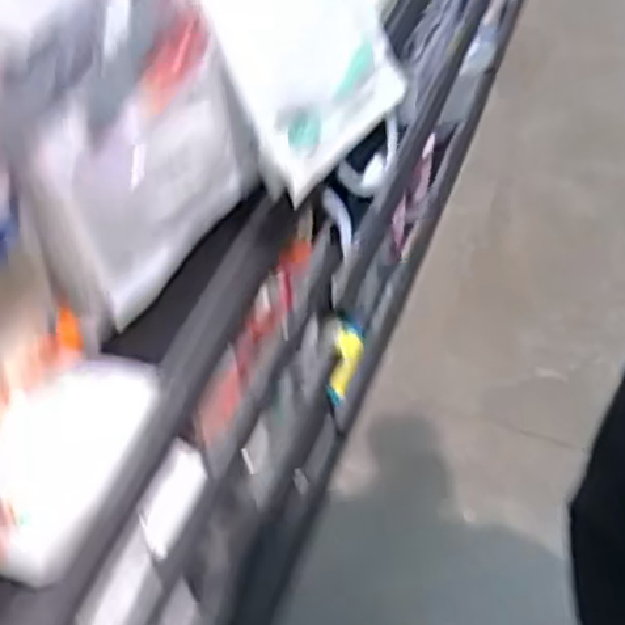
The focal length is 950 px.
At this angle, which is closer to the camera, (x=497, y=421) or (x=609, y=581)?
(x=609, y=581)

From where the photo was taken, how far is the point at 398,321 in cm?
161.8

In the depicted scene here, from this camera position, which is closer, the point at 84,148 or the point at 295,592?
the point at 84,148

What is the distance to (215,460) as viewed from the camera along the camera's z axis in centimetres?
88.2

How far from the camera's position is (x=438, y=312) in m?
1.656

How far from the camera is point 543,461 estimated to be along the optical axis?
1.485 metres

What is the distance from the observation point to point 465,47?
1.563 m

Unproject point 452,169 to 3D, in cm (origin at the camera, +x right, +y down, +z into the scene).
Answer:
(26.3, -26.7, 175.8)

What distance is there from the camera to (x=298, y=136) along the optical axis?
753mm

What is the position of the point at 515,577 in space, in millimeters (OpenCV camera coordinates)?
(291, 378, 1359)

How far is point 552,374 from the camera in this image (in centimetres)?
161.0

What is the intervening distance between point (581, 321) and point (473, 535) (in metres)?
0.475

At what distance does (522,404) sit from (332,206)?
0.548 m

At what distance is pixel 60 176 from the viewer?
624mm

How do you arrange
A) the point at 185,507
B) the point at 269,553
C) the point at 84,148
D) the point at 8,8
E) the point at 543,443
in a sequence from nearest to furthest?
the point at 8,8 < the point at 84,148 < the point at 185,507 < the point at 269,553 < the point at 543,443

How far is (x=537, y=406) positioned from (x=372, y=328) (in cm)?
30.9

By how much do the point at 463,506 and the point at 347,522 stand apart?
0.176m

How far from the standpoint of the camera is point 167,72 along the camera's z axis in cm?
65.1

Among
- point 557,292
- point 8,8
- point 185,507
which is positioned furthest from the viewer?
point 557,292

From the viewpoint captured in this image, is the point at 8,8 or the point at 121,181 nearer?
the point at 8,8

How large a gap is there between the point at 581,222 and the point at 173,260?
48.09 inches

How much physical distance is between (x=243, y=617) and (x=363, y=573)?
18.2cm

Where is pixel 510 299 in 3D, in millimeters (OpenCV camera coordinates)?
(356, -24, 1689)
